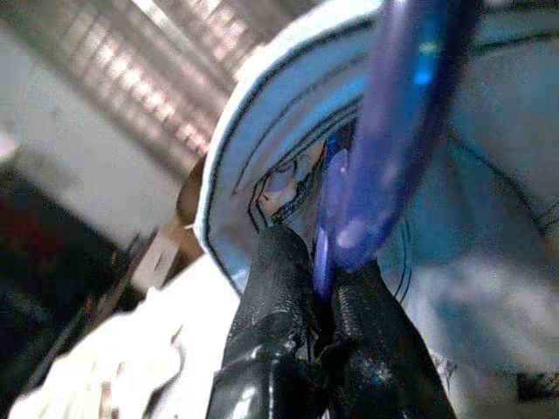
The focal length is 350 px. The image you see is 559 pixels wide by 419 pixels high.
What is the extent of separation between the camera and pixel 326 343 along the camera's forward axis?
63mm

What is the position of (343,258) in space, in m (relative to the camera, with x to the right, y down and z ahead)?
(0.013, 0.010, 0.070)

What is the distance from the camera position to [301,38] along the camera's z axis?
2.73 inches

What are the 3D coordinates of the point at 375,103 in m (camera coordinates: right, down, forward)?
(0.017, -0.019, 0.063)

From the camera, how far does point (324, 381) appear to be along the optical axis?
0.06m

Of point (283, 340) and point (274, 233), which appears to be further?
point (274, 233)

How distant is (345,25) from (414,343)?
6.0 cm

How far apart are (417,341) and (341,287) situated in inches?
0.63

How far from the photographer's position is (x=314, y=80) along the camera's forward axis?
3.09 inches

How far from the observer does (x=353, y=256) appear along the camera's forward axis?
69mm

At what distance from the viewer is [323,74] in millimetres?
75

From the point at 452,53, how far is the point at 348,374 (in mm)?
54

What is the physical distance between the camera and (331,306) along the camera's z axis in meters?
0.07

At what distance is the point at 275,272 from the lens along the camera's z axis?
0.220ft

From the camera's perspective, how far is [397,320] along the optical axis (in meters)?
0.06

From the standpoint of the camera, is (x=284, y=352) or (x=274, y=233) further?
(x=274, y=233)

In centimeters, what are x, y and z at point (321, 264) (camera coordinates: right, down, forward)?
(0.8, 1.2, 6.9)

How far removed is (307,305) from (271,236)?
0.065 feet

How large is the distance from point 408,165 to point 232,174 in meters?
0.05
